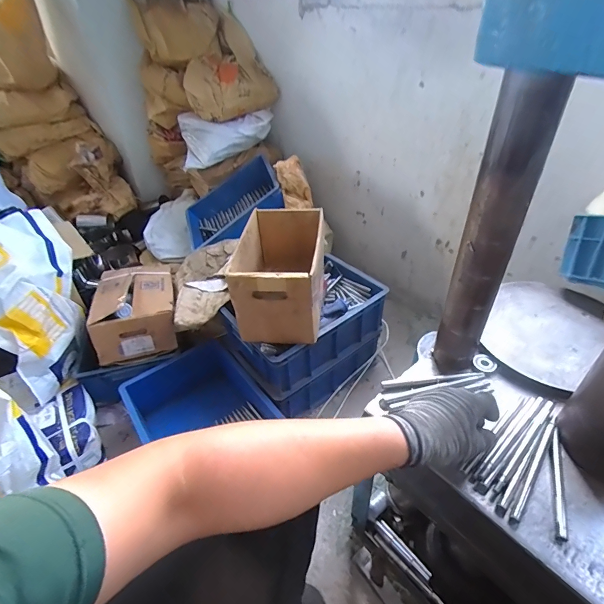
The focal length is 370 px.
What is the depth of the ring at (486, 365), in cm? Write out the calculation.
Opposite edges: (473, 358), (497, 368)
Physical size ≈ 4.2 cm
Size in pixels = √((497 − 473)² + (368 − 358)²) = 26 px
Depth = focal length × physical size ÷ size in pixels = 370 × 4.2 ÷ 26 = 59.8 cm
